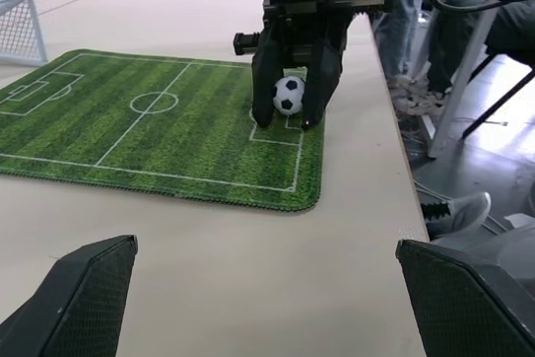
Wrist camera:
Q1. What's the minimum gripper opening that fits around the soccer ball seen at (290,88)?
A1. 1.7 cm

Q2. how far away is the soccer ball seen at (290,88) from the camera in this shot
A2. 22.3 cm

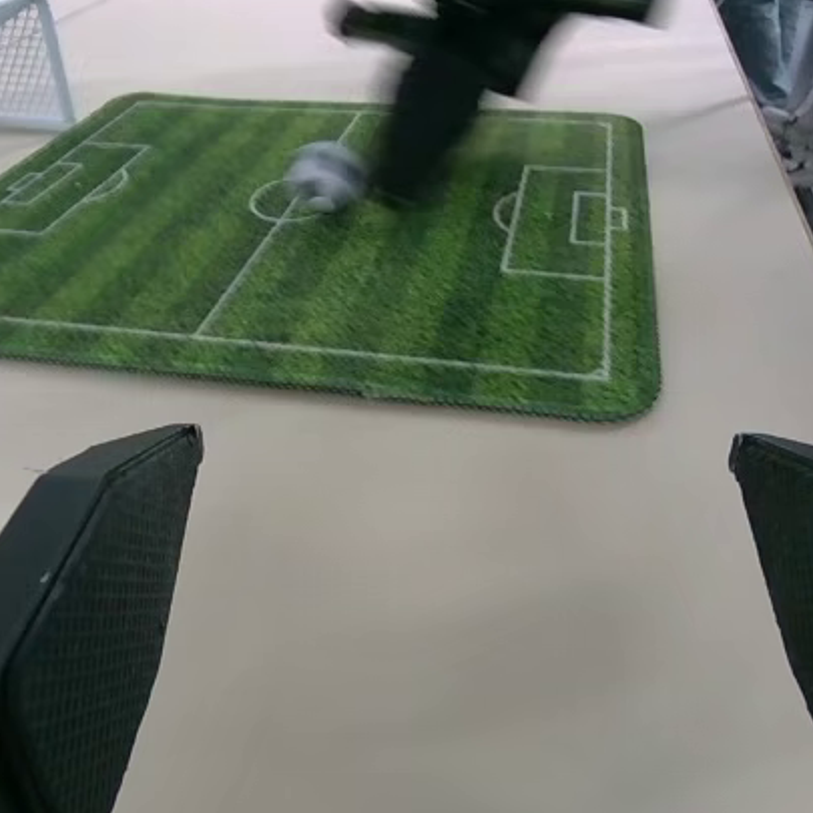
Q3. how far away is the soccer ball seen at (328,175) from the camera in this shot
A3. 25.9 cm

